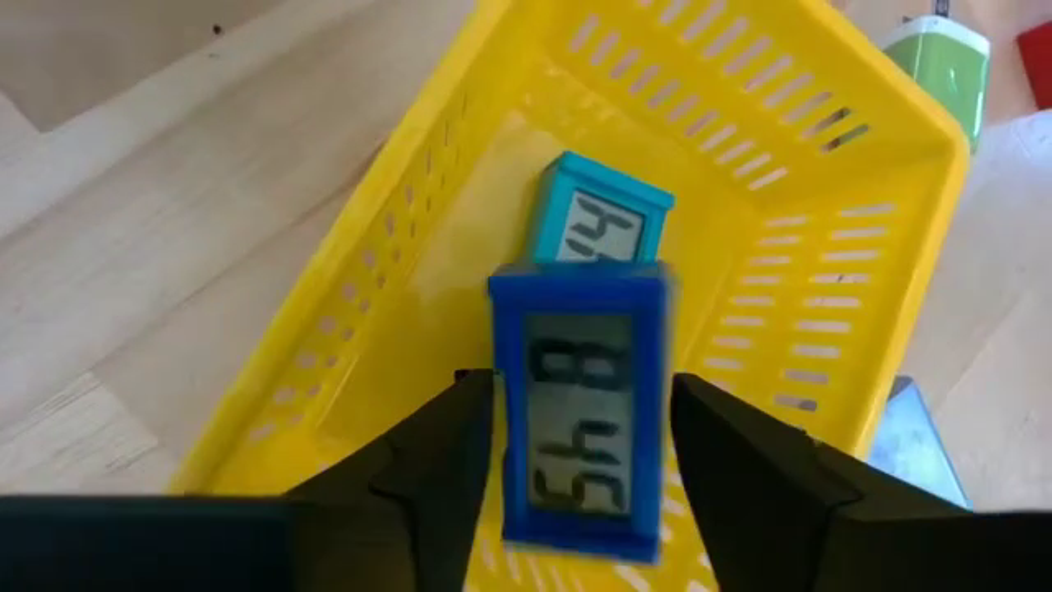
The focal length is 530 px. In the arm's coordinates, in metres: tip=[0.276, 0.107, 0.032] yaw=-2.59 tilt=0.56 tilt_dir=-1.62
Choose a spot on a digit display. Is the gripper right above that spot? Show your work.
Digit display: pixel (582, 411)
Going straight down, the gripper lands at: (580, 394)
Gap right in the picture ≈ -0.001 m
Gap up in the picture ≈ -0.004 m
Picture right, in the arm's axes = (cos(yaw), sin(yaw)) = (cos(-2.59), sin(-2.59)) = (-0.852, -0.524)
Picture up, in the arm's axes = (-sin(yaw), cos(yaw)) = (0.524, -0.852)
Move = gap right × picture right + gap up × picture up = -0.001 × (-0.852, -0.524) + (-0.004) × (0.524, -0.852) = (-0.001, 0.004) m
Target = tip + move = (0.276, 0.107) + (-0.001, 0.004) = (0.275, 0.111) m
Length of the move = √((-0.001)² + 0.004²) = 0.004 m
Lined up (within 0.02 m)? 0.004 < 0.02, so yes
